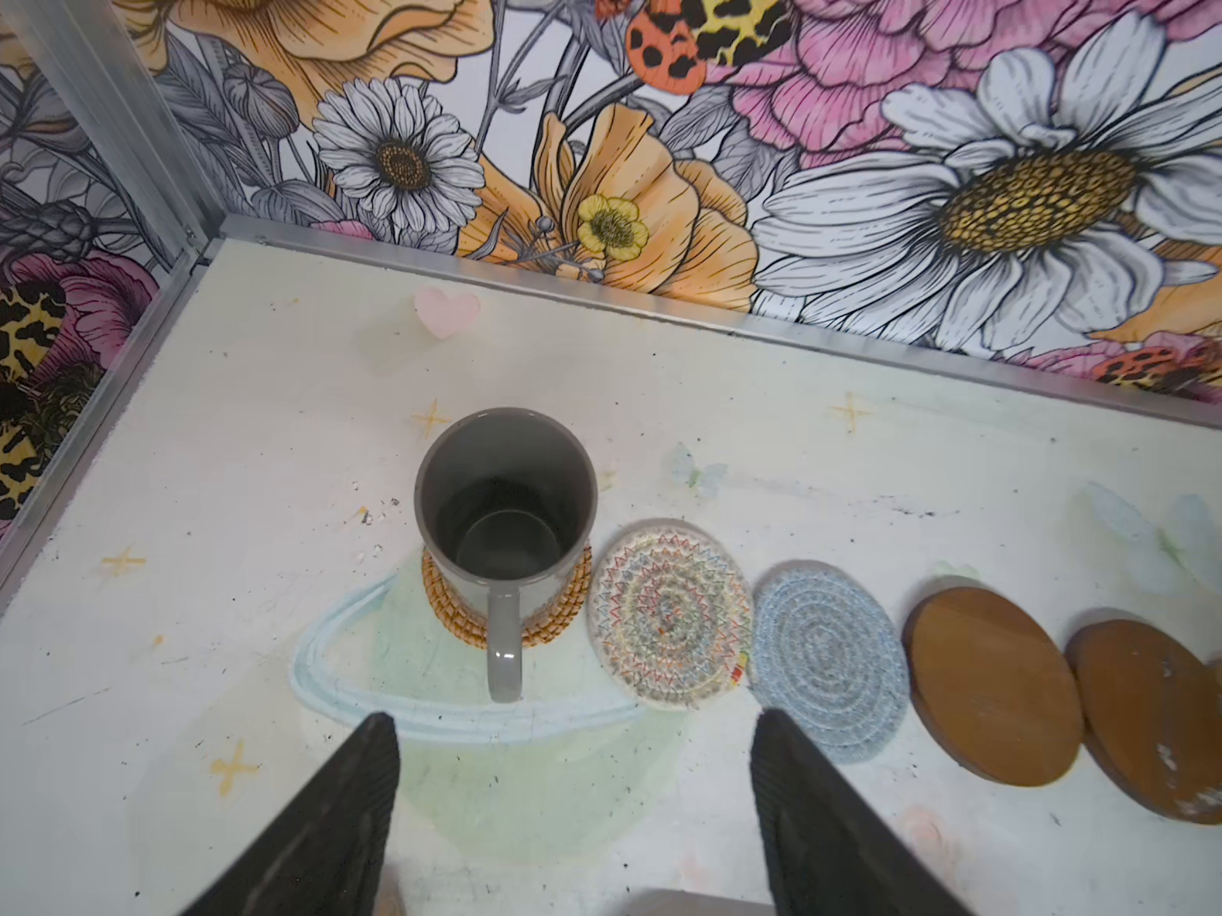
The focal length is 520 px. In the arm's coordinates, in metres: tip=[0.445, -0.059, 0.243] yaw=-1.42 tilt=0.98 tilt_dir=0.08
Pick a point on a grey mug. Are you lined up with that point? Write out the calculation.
Grey mug: pixel (522, 462)
Spot straight below the gripper: (530, 758)
Error right in the image: about -0.012 m
Error up in the image: about 0.129 m
Image right, in the arm's axes = (cos(yaw), sin(yaw)) = (cos(-1.42), sin(-1.42)) = (0.150, -0.989)
Image up, in the arm's axes = (-sin(yaw), cos(yaw)) = (0.989, 0.150)
Move = error right * image right + error up * image up = -0.012 * (0.150, -0.989) + 0.129 * (0.989, 0.150) = (0.126, 0.031) m
Goal = tip + move = (0.445, -0.059) + (0.126, 0.031) = (0.571, -0.028) m
Length of the move = sqrt(0.126^2 + 0.031^2) = 0.130 m
Lined up (within 0.02 m)? 0.130 >= 0.02, so no
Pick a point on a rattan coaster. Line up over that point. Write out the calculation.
Rattan coaster: pixel (671, 601)
Spot straight below the gripper: (530, 758)
Error right in the image: about 0.086 m
Error up in the image: about 0.081 m
Image right, in the arm's axes = (cos(yaw), sin(yaw)) = (cos(-1.42), sin(-1.42)) = (0.150, -0.989)
Image up, in the arm's axes = (-sin(yaw), cos(yaw)) = (0.989, 0.150)
Move = error right * image right + error up * image up = 0.086 * (0.150, -0.989) + 0.081 * (0.989, 0.150) = (0.093, -0.073) m
Goal = tip + move = (0.445, -0.059) + (0.093, -0.073) = (0.538, -0.132) m
Length of the move = sqrt(0.093^2 + (-0.073)^2) = 0.118 m
Lined up before moving (within 0.02 m)? 0.118 >= 0.02, so no
